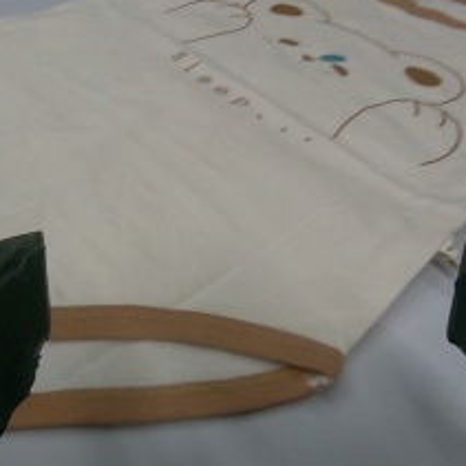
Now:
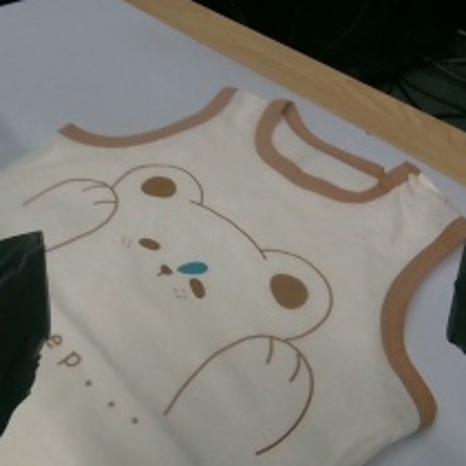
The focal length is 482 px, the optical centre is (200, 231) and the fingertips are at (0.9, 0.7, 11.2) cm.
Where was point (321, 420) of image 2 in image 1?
out of view
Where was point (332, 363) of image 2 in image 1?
out of view
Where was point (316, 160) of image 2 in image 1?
[429, 0]
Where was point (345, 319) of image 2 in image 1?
out of view
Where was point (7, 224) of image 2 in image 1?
[155, 21]
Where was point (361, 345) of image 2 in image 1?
out of view
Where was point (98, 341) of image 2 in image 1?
[260, 91]
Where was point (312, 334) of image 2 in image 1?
[453, 102]
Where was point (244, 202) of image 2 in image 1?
[367, 23]
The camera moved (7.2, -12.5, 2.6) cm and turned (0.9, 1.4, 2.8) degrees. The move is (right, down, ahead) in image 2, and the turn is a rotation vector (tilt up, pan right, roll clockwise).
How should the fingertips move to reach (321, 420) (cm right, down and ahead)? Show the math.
Same point in image 1: out of view, so can't triangulate
Estimated depth ~ 21.0 cm
Right of the camera = (x - centre x) * depth / focal length = (321 - 200) * 21.0 / 482 = 5.3 cm
Down from the camera = (y - centre y) * depth / focal length = (420 - 231) * 21.0 / 482 = 8.2 cm
From the fingertips = (right, down, depth) - fingertips = (5.3, 8.2, 21.0) - (0.9, 0.7, 11.2) = (4.4, 7.5, 9.8) cm
Would the fingertips close on that exact spot? no
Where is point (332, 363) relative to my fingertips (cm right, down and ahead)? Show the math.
Same point in image 1: out of view, so can't triangulate
Estimated depth ~ 22.9 cm
Right of the camera = (x - centre x) * depth / focal length = (332 - 200) * 22.9 / 482 = 6.3 cm
Down from the camera = (y - centre y) * depth / focal length = (363 - 231) * 22.9 / 482 = 6.3 cm
From the fingertips = (right, down, depth) - fingertips = (6.3, 6.3, 22.9) - (0.9, 0.7, 11.2) = (5.4, 5.6, 11.7) cm
Would the fingertips close on that exact spot? no
